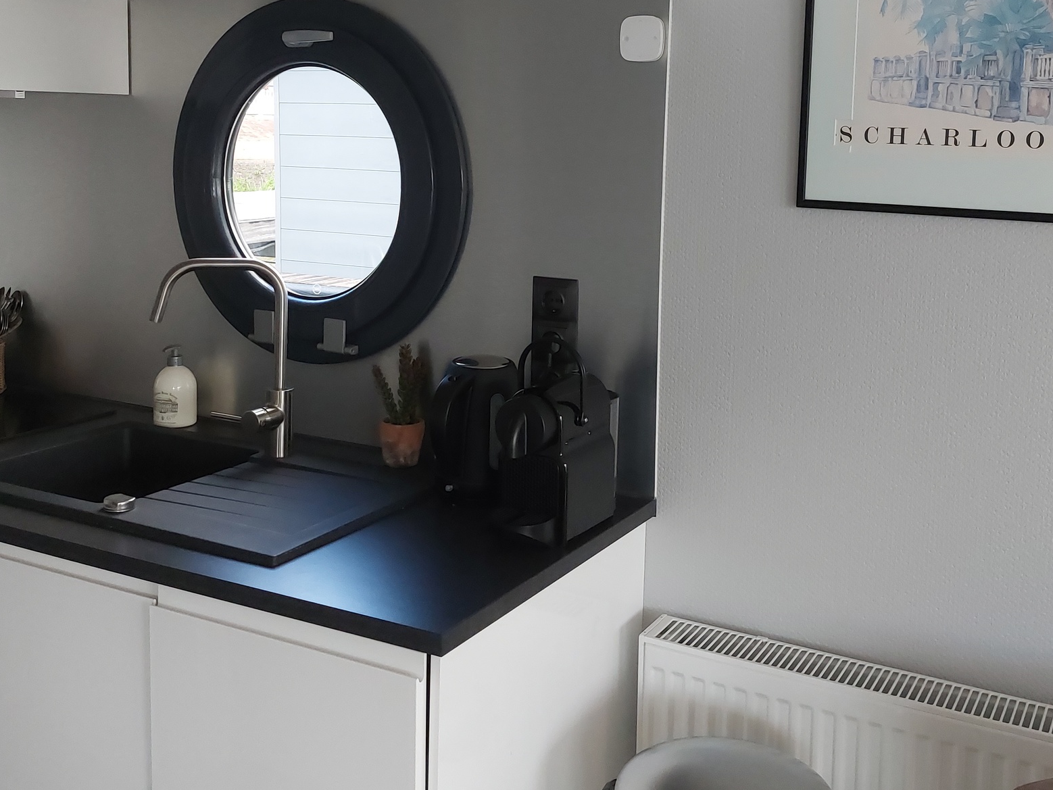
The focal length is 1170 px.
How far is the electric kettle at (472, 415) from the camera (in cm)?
197.3
